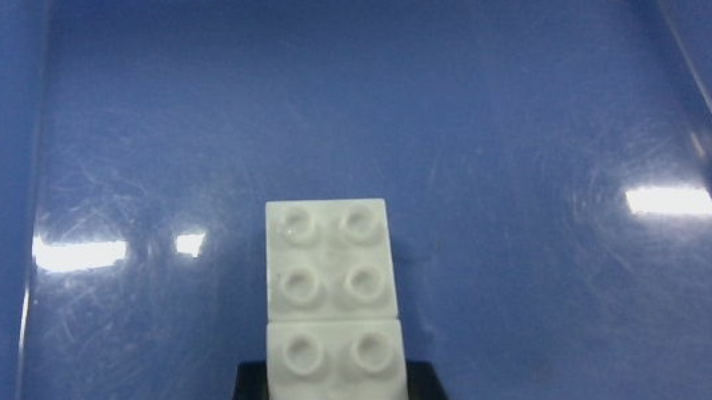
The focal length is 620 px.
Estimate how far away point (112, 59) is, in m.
0.209
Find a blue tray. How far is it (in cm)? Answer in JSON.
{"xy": [170, 44], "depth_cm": 21.2}
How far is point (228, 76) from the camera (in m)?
0.207
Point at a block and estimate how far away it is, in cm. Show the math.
Pixel: (330, 264)
Opposite edges: (267, 261), (391, 258)
Size in the image = sqrt((391 - 267)^2 + (261 - 258)^2) = 124 px
Physical size ≈ 3.2 cm
Distance = focal length * physical size / size in the image = 620 * 3.2 / 124 = 16.0 cm
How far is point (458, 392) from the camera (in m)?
0.162
